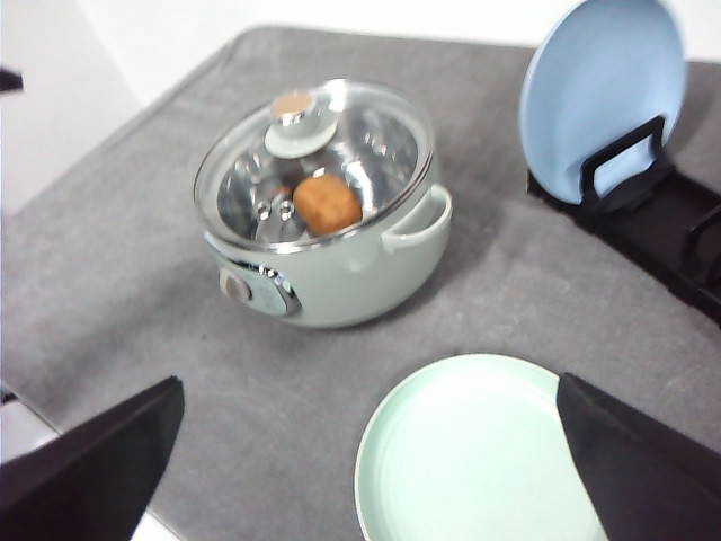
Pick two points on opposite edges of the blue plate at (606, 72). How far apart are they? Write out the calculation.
Actual span ≈ 19.6 cm
Opposite edges: (522, 144), (678, 32)
Span in the image = √((678 - 522)² + (144 - 32)²) = 192 px
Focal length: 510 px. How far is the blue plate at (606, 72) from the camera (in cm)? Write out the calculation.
Depth = focal length · actual span / span in the image = 510 · 19.6 / 192 = 52.1 cm
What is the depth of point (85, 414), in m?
0.533
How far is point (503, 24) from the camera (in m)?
0.793
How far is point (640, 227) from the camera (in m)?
0.515
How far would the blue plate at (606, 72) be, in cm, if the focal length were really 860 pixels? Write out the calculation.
Depth = focal length · actual span / span in the image = 860 · 19.6 / 192 = 87.8 cm
